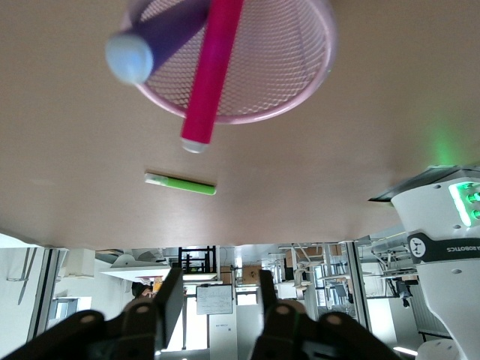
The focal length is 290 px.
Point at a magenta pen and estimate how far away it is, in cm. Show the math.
Pixel: (211, 70)
Endpoints: (195, 70), (225, 77)
Span in pixels = sqrt((225 - 195)^2 + (77 - 70)^2) = 31 px
Actual span: about 1.3 cm
Depth = focal length * actual span / span in pixels = 290 * 1.3 / 31 = 12.2 cm
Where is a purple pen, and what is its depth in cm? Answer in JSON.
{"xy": [154, 38], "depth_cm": 10.4}
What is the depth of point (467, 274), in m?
0.484
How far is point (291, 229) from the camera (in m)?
0.898
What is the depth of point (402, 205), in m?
0.589
